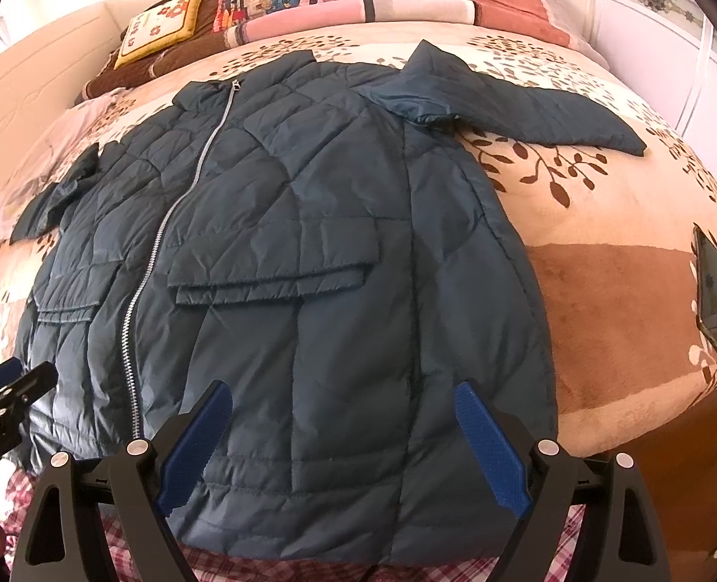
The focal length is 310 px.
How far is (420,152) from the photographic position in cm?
24.7

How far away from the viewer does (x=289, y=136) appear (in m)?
0.28

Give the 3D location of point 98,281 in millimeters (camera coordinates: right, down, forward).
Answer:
(-216, -11, 190)

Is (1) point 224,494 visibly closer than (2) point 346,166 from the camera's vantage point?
Yes

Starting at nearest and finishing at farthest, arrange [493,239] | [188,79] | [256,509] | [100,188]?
[256,509] → [493,239] → [100,188] → [188,79]

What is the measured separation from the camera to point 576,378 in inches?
6.78

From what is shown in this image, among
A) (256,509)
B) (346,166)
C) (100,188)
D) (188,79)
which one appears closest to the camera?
(256,509)

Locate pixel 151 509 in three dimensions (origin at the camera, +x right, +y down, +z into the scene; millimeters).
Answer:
(-43, 46, 42)

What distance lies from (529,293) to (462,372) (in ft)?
0.22

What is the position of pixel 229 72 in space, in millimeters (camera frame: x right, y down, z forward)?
(-279, -500, 521)

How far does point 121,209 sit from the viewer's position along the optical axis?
0.780 ft

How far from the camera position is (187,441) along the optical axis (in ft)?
0.23

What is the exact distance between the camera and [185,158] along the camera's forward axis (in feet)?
0.99

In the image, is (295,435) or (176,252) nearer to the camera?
(295,435)

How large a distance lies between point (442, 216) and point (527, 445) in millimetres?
169

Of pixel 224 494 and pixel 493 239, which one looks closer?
pixel 224 494

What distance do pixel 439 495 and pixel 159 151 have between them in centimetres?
46.7

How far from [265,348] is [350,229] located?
0.09 meters

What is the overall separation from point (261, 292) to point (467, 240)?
13.8 cm

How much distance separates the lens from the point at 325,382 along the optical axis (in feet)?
0.51

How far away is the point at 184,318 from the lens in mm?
175

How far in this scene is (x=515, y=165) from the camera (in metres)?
0.27

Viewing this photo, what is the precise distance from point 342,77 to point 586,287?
375mm
